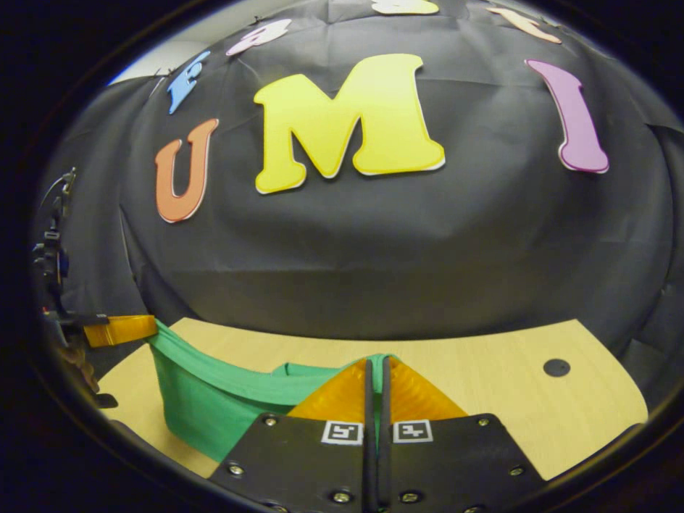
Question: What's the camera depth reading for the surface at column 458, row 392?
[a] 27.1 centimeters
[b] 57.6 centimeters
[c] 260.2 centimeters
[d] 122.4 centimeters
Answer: [a] 27.1 centimeters

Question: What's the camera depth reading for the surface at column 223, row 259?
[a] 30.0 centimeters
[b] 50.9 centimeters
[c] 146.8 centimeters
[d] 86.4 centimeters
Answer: [b] 50.9 centimeters

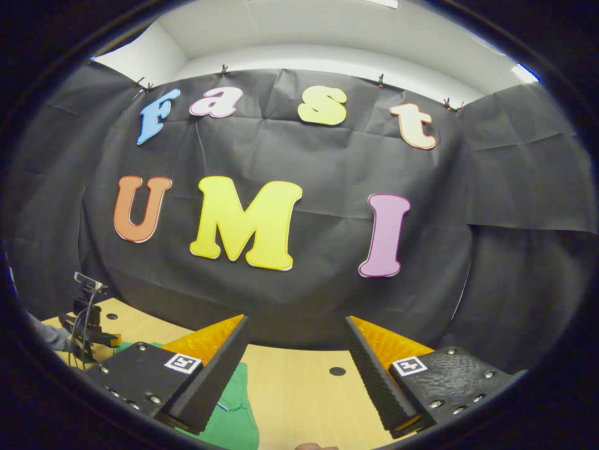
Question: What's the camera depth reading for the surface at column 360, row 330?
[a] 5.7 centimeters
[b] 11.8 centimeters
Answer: [b] 11.8 centimeters

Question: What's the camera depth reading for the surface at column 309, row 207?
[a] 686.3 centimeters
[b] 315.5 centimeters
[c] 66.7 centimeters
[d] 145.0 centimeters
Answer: [c] 66.7 centimeters

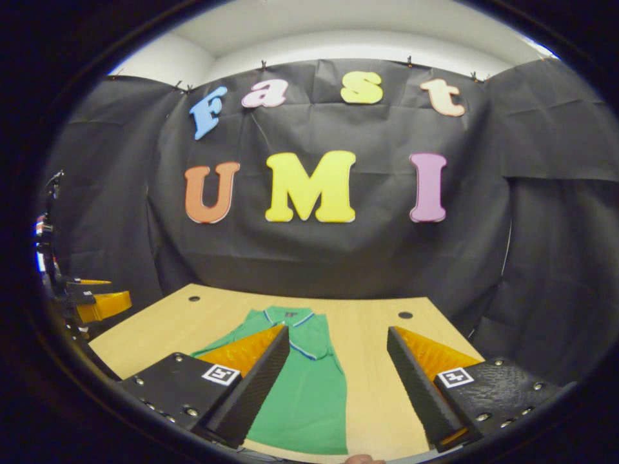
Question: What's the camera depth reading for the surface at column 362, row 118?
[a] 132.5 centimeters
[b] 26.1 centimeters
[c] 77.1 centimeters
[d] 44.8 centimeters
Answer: [c] 77.1 centimeters

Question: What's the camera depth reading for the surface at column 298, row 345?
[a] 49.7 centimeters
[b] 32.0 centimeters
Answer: [a] 49.7 centimeters

